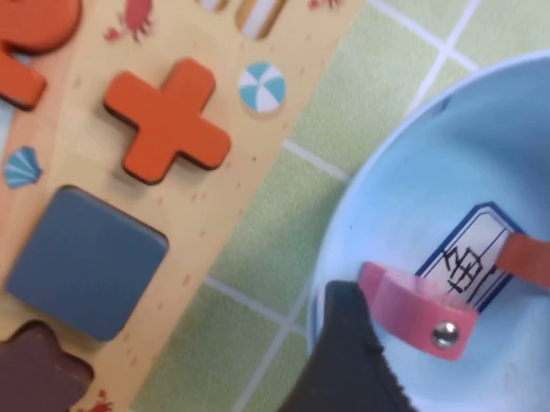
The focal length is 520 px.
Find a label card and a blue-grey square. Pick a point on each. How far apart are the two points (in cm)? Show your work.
Label card: at (468, 260), depth: about 17.1 cm
Blue-grey square: at (85, 262), depth: about 15.4 cm
Offset in the image plane: about 11.8 cm
Depth offset = 17.1 - 15.4 = 1.7 cm
Distance = sqrt(offset in the image plane^2 + depth offset^2) = sqrt(11.8^2 + 1.7^2) = 11.9 cm
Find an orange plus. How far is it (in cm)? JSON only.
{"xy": [167, 118], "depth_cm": 15.5}
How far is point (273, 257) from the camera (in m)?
0.171
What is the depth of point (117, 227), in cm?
15.7
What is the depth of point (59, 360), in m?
0.157
